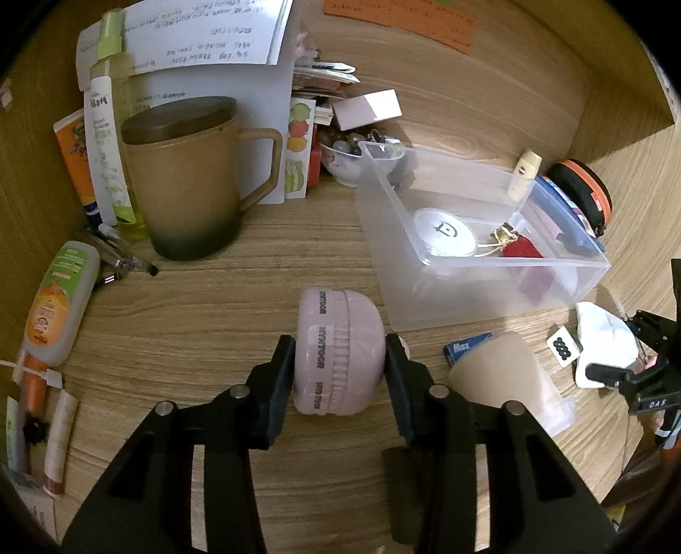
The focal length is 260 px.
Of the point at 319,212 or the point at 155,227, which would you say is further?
the point at 319,212

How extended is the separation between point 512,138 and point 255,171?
0.428m

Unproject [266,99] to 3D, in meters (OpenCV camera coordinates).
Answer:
(-0.061, -0.144, 0.174)

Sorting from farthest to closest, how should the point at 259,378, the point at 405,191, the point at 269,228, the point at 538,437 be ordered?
the point at 405,191 → the point at 269,228 → the point at 259,378 → the point at 538,437

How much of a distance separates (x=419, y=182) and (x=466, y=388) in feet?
0.728

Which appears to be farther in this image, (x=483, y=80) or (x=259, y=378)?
(x=483, y=80)

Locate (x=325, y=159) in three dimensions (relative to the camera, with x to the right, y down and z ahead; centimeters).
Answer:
(-1.6, -12.8, 27.0)

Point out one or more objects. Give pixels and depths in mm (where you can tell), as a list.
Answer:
- white disc (445, 232): 209 mm
- pink round case (341, 341): 91 mm
- brown mug (187, 179): 138 mm
- clear plastic bin (383, 222)
- beige cup (507, 375): 105 mm
- blue packet (466, 347)

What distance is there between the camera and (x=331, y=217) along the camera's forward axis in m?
0.255

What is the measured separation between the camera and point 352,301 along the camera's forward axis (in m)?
0.104

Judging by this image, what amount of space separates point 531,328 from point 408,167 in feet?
0.663

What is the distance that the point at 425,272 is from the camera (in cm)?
12.5

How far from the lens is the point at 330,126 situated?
0.255 metres

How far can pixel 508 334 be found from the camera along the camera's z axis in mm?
126

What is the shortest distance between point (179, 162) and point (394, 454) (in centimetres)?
21.1

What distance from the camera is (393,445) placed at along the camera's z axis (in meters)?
0.123

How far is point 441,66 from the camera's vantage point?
25.5 centimetres

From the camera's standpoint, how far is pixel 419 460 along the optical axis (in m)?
0.116
